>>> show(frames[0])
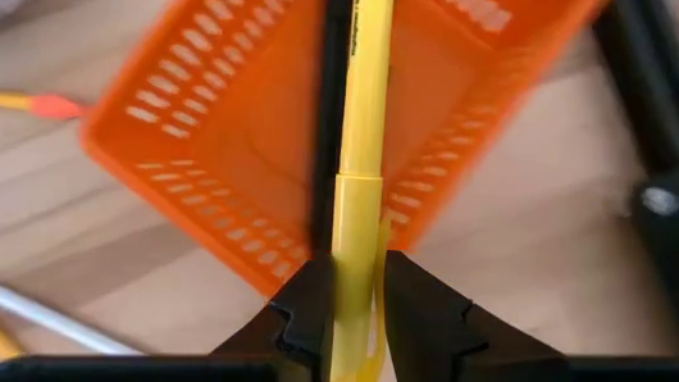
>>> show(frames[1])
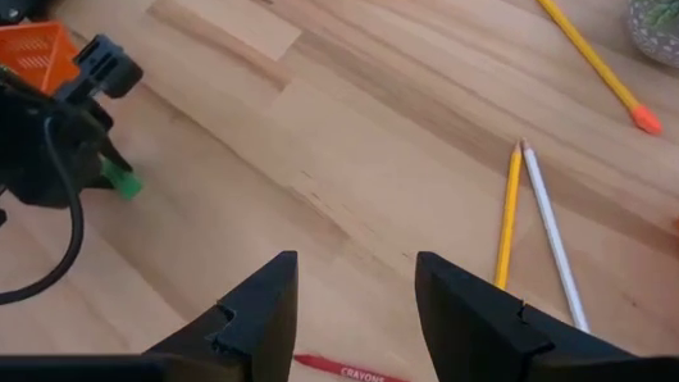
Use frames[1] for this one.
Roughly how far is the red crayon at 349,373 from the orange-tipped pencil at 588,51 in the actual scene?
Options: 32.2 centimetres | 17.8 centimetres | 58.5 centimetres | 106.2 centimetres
32.2 centimetres
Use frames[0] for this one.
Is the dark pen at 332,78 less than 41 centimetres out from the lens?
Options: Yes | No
Yes
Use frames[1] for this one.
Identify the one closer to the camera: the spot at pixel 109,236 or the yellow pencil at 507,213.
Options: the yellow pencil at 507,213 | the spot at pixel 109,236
the yellow pencil at 507,213
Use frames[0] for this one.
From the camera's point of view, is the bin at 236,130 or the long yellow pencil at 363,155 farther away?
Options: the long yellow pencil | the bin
the bin
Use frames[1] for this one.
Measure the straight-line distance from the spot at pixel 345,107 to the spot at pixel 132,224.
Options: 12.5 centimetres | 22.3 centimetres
22.3 centimetres
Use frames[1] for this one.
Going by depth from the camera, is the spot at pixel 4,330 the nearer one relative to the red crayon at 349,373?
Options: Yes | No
No
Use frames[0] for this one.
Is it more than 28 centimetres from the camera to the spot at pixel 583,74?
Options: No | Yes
No
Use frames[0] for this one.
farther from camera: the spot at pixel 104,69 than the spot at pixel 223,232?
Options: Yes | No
Yes
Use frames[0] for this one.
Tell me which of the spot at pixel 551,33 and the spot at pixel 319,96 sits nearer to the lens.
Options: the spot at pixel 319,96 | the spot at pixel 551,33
the spot at pixel 551,33
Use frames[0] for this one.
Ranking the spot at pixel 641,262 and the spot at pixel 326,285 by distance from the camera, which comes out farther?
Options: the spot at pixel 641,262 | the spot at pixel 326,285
the spot at pixel 641,262
